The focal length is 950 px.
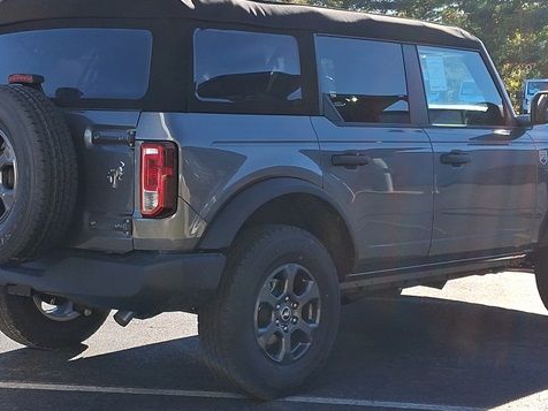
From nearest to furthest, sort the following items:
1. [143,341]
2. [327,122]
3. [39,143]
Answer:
[39,143] < [327,122] < [143,341]

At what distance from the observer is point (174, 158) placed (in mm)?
4264

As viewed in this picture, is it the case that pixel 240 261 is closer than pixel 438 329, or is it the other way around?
pixel 240 261

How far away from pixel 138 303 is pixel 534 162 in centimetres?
316

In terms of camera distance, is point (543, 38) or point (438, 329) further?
point (543, 38)

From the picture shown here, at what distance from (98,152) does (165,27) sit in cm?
68

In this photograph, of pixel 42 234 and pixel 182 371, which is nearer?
pixel 42 234

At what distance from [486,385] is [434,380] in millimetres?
281

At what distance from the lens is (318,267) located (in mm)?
4923

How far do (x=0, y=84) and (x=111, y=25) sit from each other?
631mm

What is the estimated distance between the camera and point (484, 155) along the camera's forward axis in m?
5.90

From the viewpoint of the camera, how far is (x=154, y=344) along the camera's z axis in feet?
19.5

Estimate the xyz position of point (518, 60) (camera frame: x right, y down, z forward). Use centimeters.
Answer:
(1036, -614, 4012)

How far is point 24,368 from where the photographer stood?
5.34 m

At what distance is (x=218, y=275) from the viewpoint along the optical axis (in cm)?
443

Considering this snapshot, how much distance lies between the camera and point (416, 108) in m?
5.62

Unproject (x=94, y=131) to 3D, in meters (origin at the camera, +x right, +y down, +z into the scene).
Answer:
(-0.83, -0.34, 4.38)

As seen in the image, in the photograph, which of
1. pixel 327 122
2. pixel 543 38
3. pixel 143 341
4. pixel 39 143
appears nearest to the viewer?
pixel 39 143

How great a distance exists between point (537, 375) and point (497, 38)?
3585cm

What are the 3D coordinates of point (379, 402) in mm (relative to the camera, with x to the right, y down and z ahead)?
(535, 1000, 4820)

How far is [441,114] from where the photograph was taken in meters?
5.79

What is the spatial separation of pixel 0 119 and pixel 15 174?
0.27 m

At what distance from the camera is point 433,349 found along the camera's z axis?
593cm
